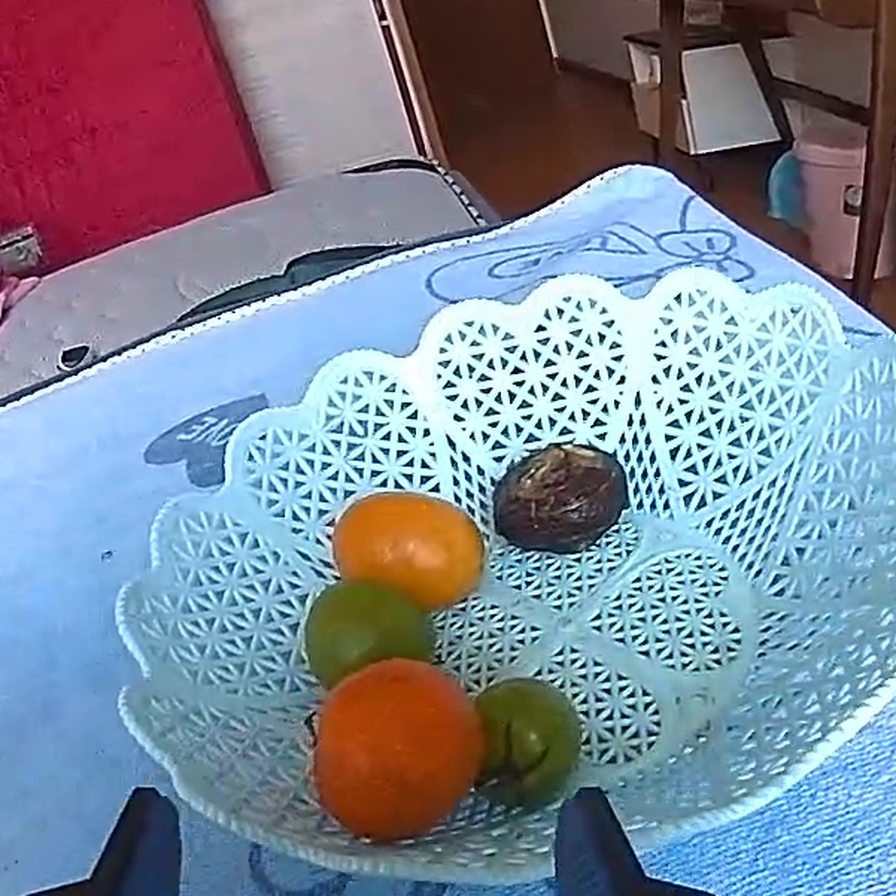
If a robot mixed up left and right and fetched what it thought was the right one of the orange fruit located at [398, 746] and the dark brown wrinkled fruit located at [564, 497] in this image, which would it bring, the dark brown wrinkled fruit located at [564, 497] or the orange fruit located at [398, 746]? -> the orange fruit
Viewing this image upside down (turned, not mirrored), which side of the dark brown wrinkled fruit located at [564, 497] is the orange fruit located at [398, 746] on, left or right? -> right
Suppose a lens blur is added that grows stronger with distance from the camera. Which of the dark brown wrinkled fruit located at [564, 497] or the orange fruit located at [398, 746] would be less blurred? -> the orange fruit
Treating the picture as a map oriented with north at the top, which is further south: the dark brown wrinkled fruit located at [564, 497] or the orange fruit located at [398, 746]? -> the orange fruit
